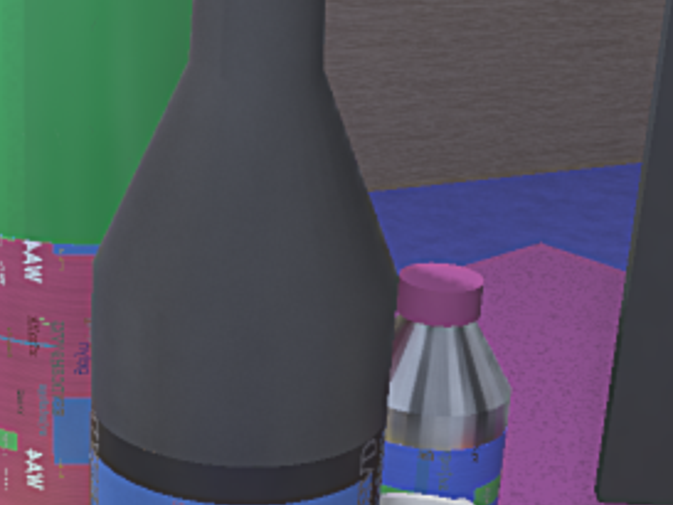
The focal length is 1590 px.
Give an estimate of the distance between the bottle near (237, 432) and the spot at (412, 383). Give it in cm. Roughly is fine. 19 cm
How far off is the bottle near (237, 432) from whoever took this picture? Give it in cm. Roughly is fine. 37 cm
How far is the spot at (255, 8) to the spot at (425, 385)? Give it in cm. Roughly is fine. 22 cm
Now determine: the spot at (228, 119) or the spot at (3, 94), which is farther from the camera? The spot at (3, 94)
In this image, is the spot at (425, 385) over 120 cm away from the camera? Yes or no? No
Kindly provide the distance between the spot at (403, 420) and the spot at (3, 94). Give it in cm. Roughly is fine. 18 cm
